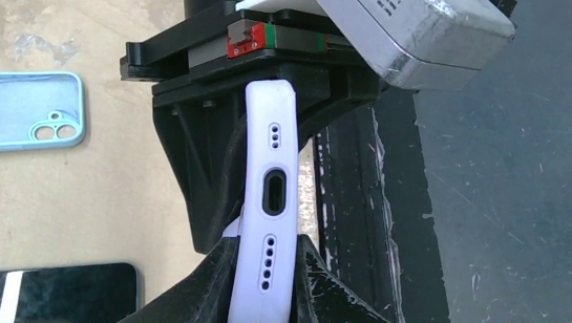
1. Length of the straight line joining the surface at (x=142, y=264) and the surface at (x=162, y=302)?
Just about 299 mm.
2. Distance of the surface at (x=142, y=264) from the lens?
I'd say 367 mm.
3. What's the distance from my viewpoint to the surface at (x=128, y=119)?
About 422 mm.
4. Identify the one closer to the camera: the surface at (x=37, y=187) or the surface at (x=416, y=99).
The surface at (x=37, y=187), by the look of it.
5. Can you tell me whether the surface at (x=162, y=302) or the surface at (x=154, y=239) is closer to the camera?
The surface at (x=162, y=302) is in front.
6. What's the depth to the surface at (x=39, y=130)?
396 mm or so.
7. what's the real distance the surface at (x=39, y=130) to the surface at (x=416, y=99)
My estimate is 378 mm.
